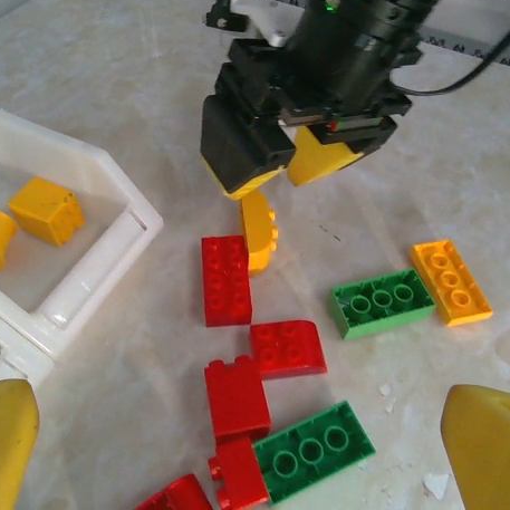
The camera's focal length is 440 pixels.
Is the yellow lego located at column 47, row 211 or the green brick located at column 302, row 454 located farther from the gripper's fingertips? The yellow lego
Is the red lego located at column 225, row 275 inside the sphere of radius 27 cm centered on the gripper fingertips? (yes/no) Yes
